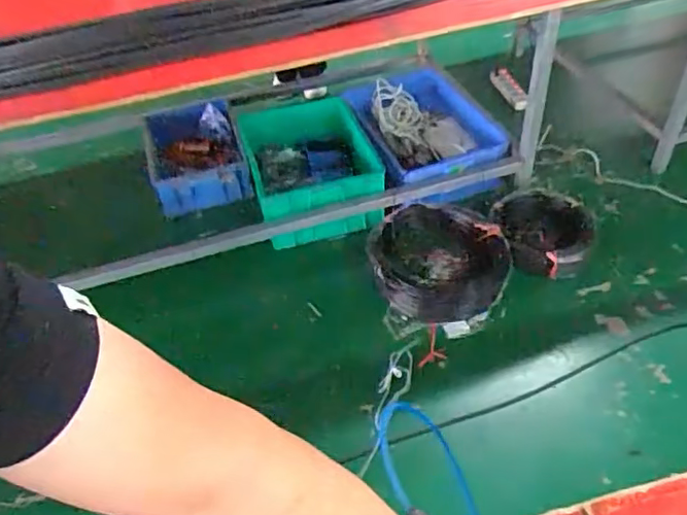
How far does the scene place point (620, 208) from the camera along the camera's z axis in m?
1.884

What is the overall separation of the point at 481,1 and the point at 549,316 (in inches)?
33.58

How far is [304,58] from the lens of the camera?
1.334 meters

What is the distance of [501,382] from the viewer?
4.962 feet

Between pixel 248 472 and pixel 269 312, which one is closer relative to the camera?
pixel 248 472

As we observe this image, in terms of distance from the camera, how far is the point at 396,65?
7.780ft

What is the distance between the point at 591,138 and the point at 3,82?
76.93 inches

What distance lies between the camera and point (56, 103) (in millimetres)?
1259

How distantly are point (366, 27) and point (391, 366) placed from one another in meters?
0.865

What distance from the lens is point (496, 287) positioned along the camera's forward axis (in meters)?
1.704

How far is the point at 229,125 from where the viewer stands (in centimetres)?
220.0

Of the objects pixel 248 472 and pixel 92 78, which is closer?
pixel 248 472

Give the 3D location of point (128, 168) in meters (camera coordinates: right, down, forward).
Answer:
(-0.744, -0.308, 2.003)

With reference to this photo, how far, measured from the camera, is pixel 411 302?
1.689 meters

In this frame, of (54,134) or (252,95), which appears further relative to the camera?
(252,95)

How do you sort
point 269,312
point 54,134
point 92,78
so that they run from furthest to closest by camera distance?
point 54,134 > point 269,312 > point 92,78

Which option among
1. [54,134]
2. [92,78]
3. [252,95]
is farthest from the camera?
[252,95]

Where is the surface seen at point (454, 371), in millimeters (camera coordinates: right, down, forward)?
(297, 304, 1550)

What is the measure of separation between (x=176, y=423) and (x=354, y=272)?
1.416m

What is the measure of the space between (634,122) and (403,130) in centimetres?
83.7

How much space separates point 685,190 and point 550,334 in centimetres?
99.7

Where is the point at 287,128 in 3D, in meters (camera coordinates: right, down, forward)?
(-0.207, -0.482, 2.163)

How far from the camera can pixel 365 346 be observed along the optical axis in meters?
1.625
